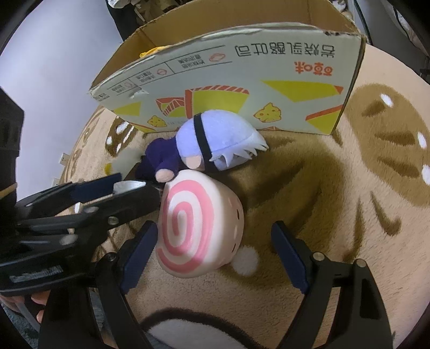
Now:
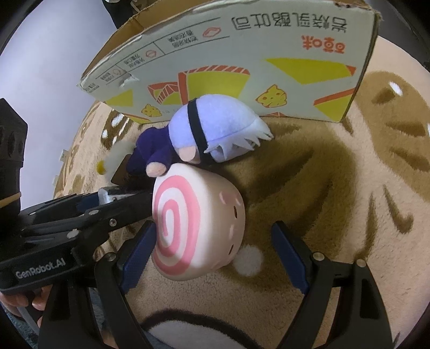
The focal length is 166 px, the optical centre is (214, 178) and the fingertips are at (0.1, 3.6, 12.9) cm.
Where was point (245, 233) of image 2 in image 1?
[243, 236]
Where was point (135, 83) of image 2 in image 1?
[145, 96]
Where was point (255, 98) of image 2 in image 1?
[253, 114]
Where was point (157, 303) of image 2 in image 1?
[158, 303]
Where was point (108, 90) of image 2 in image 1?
[118, 100]
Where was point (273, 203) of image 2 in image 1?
[268, 208]
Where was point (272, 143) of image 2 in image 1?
[267, 154]
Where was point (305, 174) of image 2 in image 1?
[297, 183]
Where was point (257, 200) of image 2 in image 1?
[253, 205]
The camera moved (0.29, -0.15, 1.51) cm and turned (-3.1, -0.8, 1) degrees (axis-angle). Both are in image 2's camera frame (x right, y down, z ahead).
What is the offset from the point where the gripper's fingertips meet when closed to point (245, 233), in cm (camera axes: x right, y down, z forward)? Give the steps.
Same point in image 1: (243, 236)
Lens distortion: small
With the camera's turn undone = (243, 236) rotated by (3.1, 0.8, -1) degrees = (246, 226)
Disparity in y = 226 - 233 = -7 px, too small to triangulate
Estimated depth ≈ 12.5 cm
Right of the camera ≈ 2.4 cm
Down from the camera ≈ 4.4 cm
From the fingertips = (right, down, depth) - fingertips = (2.4, 4.4, 12.5) - (0.1, 3.6, 12.9) = (2.3, 0.8, -0.4) cm
If I closed now, would that point be between the fingertips? maybe
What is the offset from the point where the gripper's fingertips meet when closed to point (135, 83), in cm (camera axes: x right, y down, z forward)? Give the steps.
Same point in image 1: (145, 96)
Lens distortion: too large to triangulate
Estimated depth ≈ 11.2 cm
Right of the camera ≈ -6.6 cm
Down from the camera ≈ -8.0 cm
From the fingertips = (right, down, depth) - fingertips = (-6.6, -8.0, 11.2) - (0.1, 3.6, 12.9) = (-6.7, -11.6, -1.7) cm
If I closed now, would that point be between the fingertips? no
